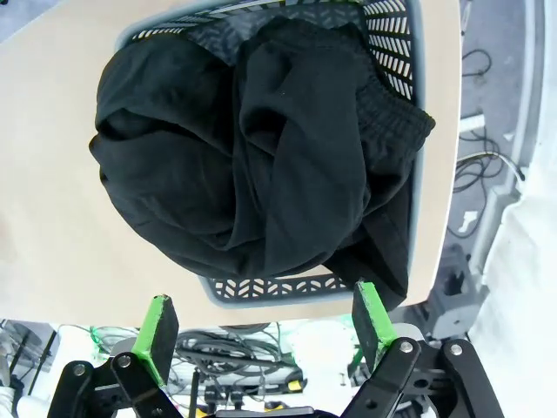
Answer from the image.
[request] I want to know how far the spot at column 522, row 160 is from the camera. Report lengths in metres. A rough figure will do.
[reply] Roughly 1.26 metres from the viewpoint.
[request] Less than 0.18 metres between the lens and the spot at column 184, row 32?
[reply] No.
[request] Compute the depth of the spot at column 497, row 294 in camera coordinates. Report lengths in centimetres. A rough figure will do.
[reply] 156 centimetres from the camera.
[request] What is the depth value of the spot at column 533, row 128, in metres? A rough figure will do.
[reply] Maybe 1.14 metres.
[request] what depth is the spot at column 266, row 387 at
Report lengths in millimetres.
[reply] Around 1014 millimetres.
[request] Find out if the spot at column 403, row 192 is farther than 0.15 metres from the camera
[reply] Yes.
